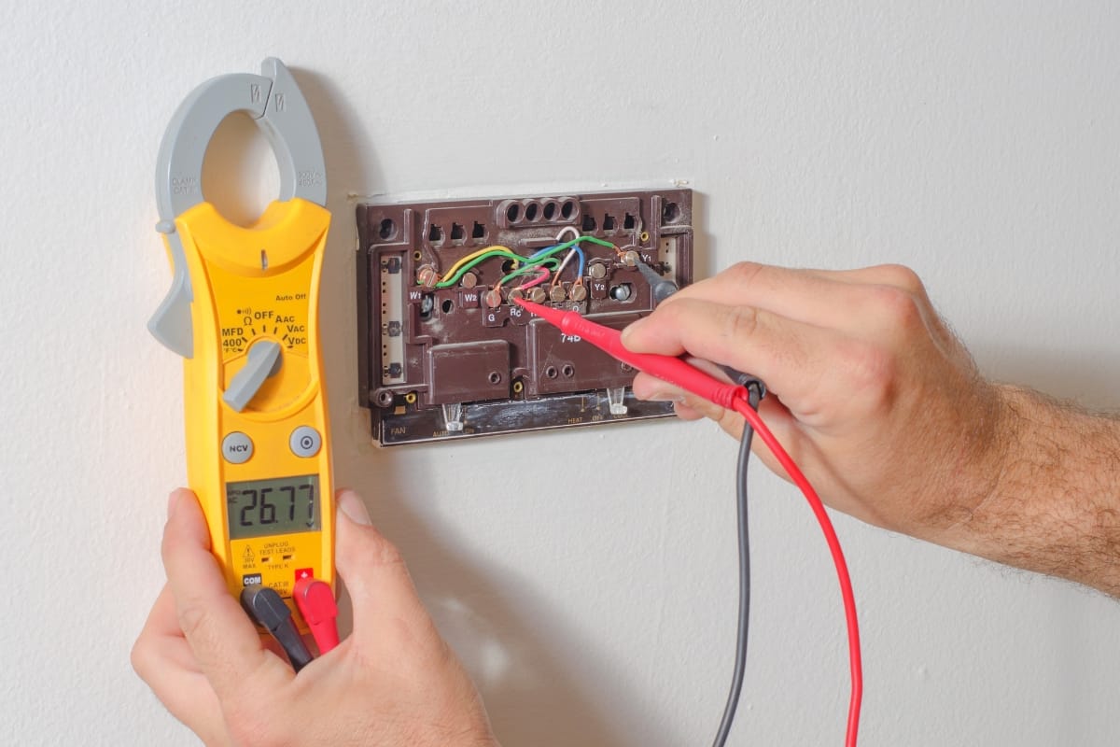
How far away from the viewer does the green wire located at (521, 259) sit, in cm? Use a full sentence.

In camera coordinates, the green wire located at (521, 259) has a depth of 64.4 cm.

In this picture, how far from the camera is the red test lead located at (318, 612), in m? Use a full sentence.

The red test lead located at (318, 612) sits 0.591 m from the camera.

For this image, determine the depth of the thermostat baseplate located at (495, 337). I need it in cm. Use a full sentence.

From the viewpoint of this photo, the thermostat baseplate located at (495, 337) is 64.5 cm away.

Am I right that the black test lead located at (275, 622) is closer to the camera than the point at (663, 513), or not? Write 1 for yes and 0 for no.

1

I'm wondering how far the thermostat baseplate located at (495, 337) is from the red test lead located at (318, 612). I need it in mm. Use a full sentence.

Measured point to point, the red test lead located at (318, 612) and the thermostat baseplate located at (495, 337) are 122 mm apart.

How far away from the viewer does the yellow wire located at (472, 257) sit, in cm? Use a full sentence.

The yellow wire located at (472, 257) lies at roughly 63.5 cm from the camera.

